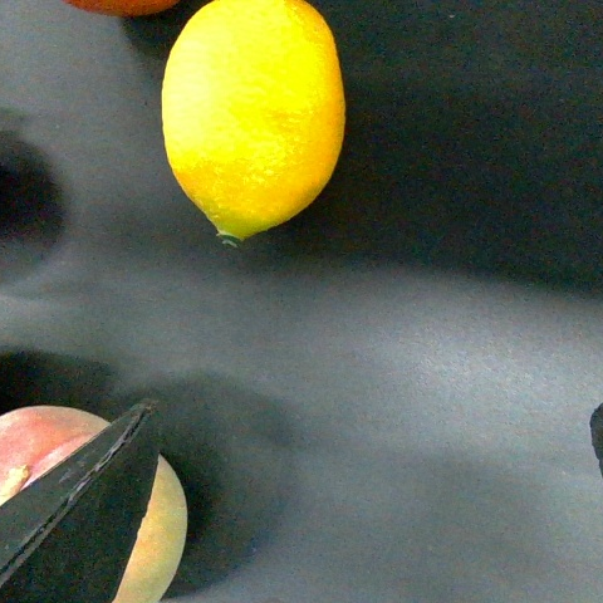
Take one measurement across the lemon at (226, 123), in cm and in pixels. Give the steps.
Actual size ≈ 6.3 cm
Edges: (161, 123), (344, 123)
Size in pixels = 344 - 161 = 183 px
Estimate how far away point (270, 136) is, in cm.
15.8
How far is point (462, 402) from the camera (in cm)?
19.0
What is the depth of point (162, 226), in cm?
23.0
